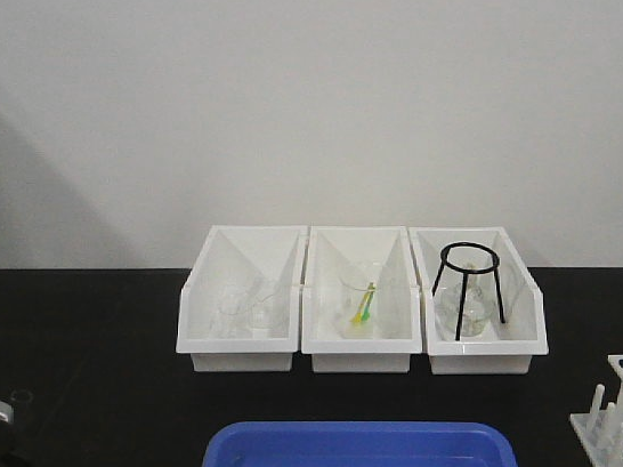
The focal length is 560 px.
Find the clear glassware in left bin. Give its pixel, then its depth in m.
(241, 313), 0.858 m
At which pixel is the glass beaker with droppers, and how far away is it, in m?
(362, 288), 0.921 m
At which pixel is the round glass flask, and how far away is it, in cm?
(475, 321), 83.9 cm
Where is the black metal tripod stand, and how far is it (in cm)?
(444, 256), 89.8 cm
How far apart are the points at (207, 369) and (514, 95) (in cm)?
61.0
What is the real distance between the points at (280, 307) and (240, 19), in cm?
43.9
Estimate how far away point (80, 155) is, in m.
0.920
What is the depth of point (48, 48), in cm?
84.5
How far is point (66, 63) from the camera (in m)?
0.856
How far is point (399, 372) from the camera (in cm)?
75.8
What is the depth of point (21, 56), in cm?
84.9
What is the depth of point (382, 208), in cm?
95.7
